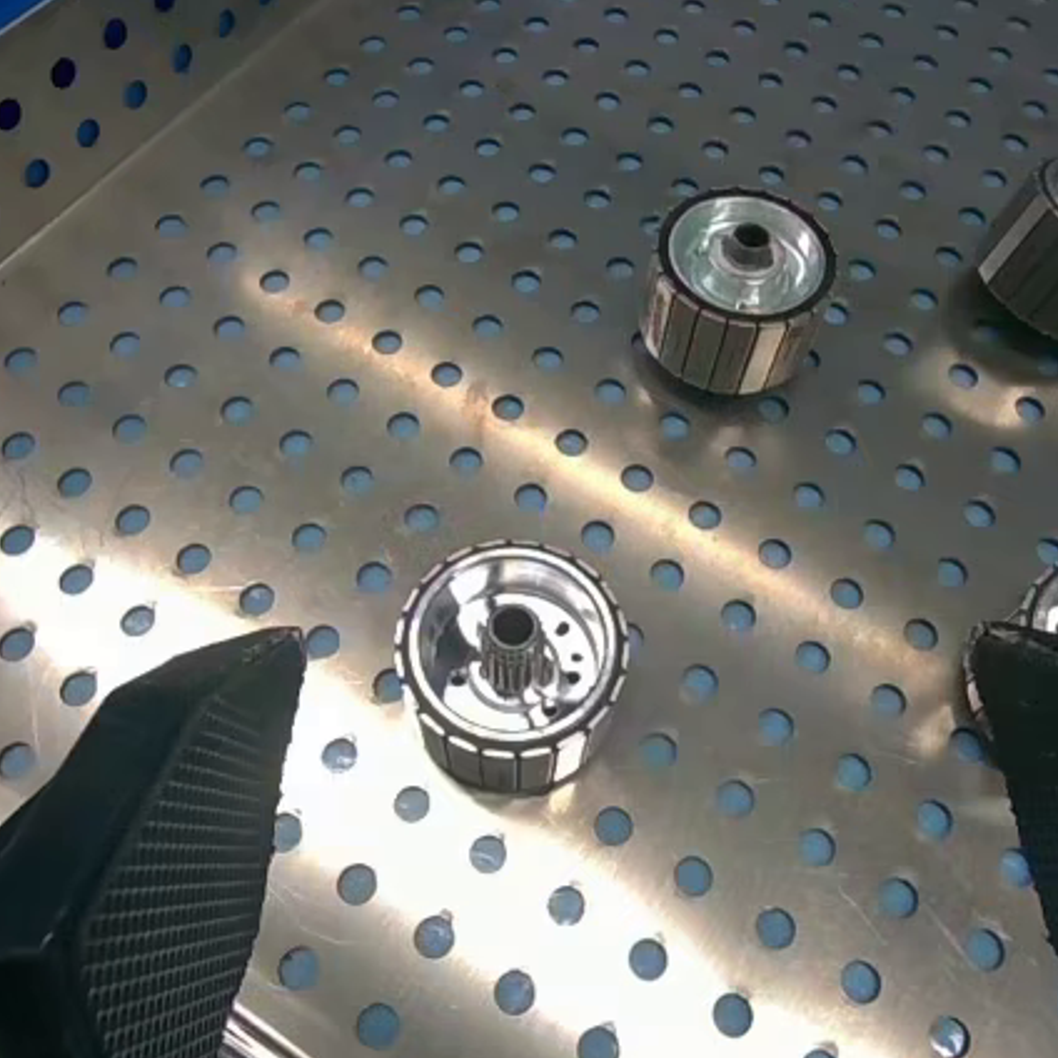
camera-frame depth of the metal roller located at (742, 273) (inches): 8
